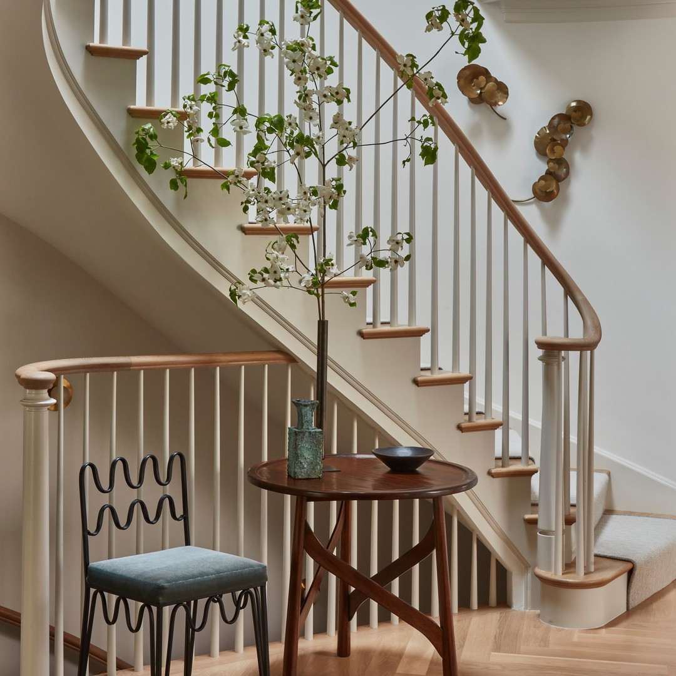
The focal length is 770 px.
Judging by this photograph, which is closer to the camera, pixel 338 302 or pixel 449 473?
pixel 449 473

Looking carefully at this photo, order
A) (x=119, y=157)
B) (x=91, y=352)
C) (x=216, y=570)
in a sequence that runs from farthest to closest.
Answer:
(x=91, y=352)
(x=119, y=157)
(x=216, y=570)

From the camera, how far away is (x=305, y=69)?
2.10 metres

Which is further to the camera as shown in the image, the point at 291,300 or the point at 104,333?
the point at 104,333

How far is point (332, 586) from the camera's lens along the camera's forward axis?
9.70 feet

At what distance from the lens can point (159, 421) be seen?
3.65m

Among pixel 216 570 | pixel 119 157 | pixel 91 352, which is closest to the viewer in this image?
pixel 216 570

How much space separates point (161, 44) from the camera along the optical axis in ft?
12.6

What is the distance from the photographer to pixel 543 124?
13.3 feet

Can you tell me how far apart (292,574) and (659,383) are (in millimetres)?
2484

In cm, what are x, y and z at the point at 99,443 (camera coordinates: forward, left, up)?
(357, 111, -49)

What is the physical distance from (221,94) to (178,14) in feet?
2.59

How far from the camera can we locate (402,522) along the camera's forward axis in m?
3.81

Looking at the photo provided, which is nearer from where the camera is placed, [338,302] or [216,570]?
[216,570]

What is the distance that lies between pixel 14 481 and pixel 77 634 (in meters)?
0.76

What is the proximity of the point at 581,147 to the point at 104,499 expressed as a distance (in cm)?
293

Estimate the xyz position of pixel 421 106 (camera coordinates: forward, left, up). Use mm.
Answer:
(3275, -355, 984)

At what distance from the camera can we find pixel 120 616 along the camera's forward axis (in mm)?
3404

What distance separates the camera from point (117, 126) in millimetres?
2455

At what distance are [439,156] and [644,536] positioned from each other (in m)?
2.13

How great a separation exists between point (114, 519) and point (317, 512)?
189cm

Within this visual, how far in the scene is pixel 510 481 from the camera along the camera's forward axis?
10.3 ft

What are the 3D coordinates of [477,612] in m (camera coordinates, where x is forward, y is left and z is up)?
(3.14, -0.57, -1.12)
